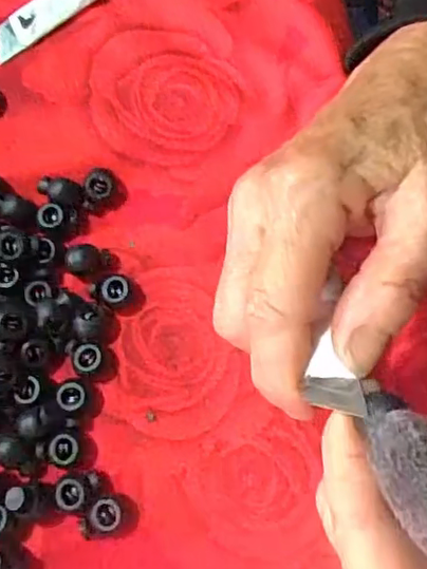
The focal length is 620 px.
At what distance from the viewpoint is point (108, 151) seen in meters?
0.28

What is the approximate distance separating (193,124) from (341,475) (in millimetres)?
167

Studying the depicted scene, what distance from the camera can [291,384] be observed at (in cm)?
19.4

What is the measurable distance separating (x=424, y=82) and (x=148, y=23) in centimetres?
14.6

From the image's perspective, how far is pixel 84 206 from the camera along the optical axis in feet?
0.92

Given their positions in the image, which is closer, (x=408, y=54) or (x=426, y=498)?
(x=426, y=498)

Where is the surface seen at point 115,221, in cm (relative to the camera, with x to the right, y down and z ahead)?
(-4.5, -2.9, 28.3)

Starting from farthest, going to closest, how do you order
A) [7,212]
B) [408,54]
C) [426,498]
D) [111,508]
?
[7,212] → [111,508] → [408,54] → [426,498]

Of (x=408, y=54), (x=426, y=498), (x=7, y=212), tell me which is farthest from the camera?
(x=7, y=212)

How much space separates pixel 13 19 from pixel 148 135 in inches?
3.59

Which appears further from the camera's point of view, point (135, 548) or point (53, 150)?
point (53, 150)

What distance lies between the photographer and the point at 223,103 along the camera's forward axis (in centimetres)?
28.1

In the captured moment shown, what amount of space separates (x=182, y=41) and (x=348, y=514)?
21.8 centimetres

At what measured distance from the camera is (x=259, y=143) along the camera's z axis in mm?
279

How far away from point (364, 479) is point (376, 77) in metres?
0.13

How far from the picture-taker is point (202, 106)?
0.927ft

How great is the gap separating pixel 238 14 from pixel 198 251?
0.386ft

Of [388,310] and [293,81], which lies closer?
[388,310]

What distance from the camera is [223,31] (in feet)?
0.95

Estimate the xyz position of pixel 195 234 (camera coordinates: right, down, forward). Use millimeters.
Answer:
(-8, -22, 276)

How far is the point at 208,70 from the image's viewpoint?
28.6cm

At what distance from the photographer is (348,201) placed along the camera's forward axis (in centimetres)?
18.8

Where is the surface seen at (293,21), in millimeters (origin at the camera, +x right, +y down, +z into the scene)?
(37, -122, 281)
